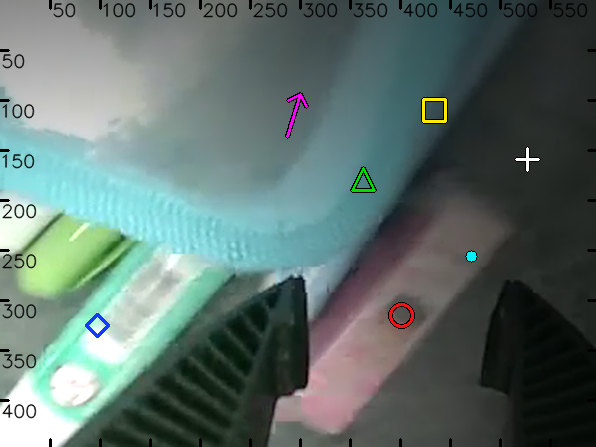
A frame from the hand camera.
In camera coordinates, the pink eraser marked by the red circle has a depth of 15.1cm.
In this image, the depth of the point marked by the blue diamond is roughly 15.5cm.
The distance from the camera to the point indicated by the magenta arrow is 15.0cm.
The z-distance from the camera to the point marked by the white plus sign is 15.3cm.
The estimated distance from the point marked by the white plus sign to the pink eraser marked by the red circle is 4.3cm.
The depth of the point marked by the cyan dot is 14.7cm.
